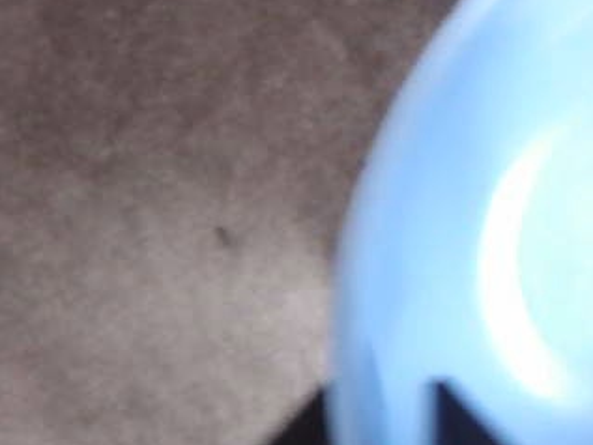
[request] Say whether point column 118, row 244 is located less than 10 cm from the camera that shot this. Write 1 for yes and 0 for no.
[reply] 0
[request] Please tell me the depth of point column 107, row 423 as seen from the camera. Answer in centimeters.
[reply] Approx. 15.9 cm.
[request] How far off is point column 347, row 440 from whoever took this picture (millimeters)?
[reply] Approx. 100 mm.
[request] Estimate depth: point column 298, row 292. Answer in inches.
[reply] Approx. 6.1 in.
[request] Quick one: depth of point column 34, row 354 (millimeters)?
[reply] Approx. 156 mm.
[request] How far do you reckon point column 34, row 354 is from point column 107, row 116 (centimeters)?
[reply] Approx. 4.4 cm.
